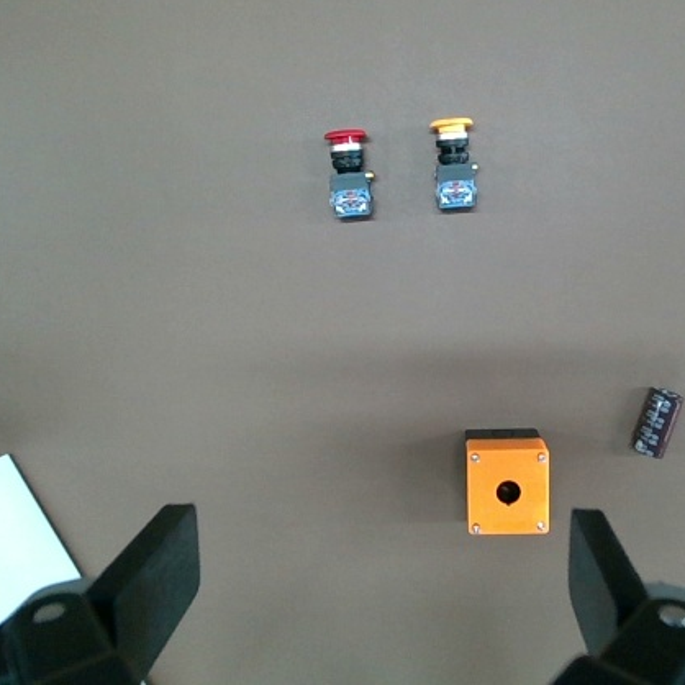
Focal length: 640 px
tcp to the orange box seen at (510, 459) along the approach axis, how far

37.8 cm

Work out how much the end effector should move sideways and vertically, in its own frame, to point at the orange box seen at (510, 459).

8.3 cm to the right, 13.0 cm down

